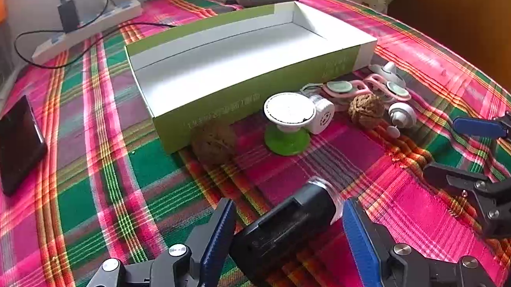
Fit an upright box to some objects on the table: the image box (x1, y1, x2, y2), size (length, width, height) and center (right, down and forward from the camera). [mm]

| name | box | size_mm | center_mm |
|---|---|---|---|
| green and white stand | [264, 92, 316, 156] | [31, 28, 31] | [23, -11, 164] |

